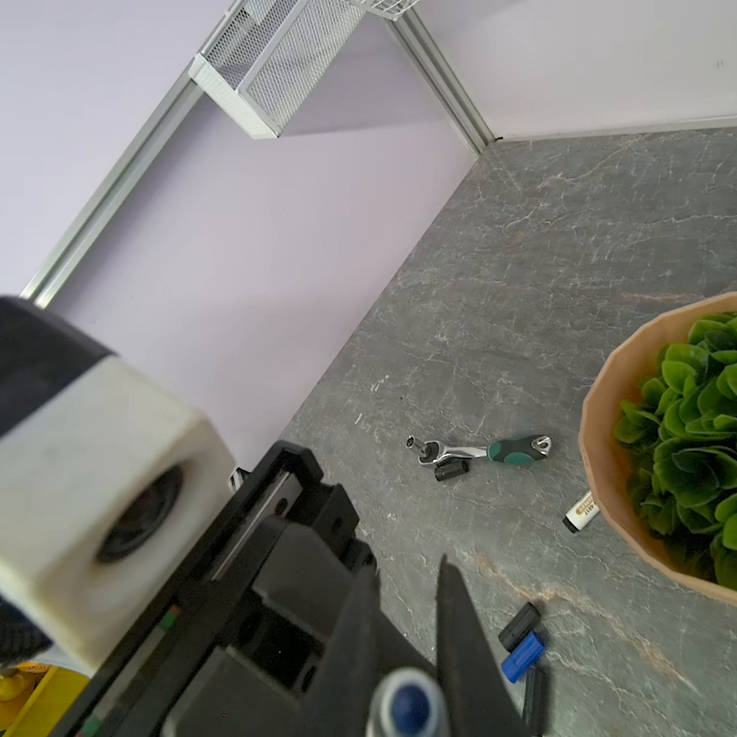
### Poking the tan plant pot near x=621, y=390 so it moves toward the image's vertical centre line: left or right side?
Right.

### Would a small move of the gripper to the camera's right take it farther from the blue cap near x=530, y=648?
No.

